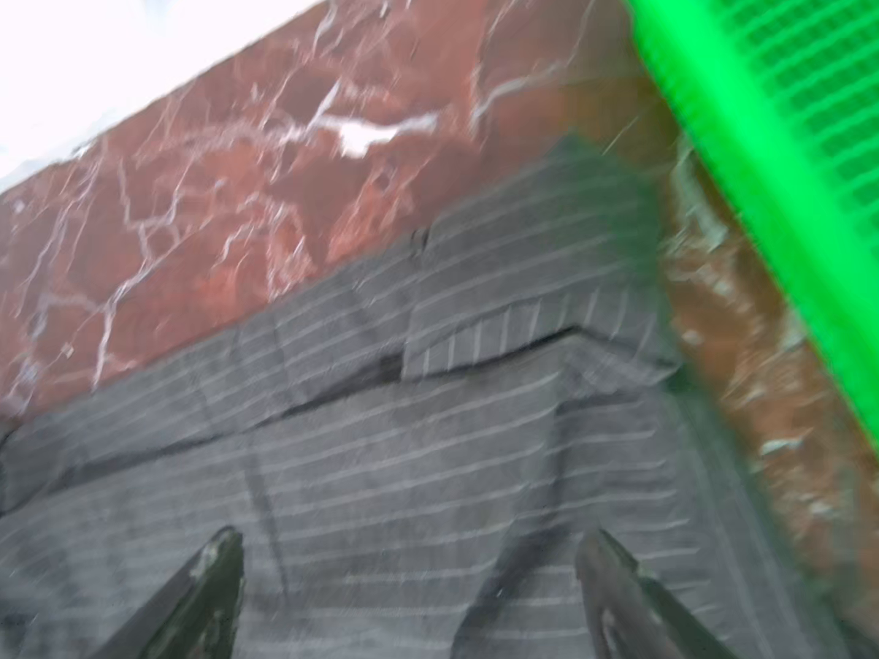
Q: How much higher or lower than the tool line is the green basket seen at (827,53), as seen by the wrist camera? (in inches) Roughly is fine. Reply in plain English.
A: Target offset 4 inches up.
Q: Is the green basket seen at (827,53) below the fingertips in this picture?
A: No.
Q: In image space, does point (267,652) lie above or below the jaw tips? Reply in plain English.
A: Point (267,652) appears below the jaw tips in the photo.
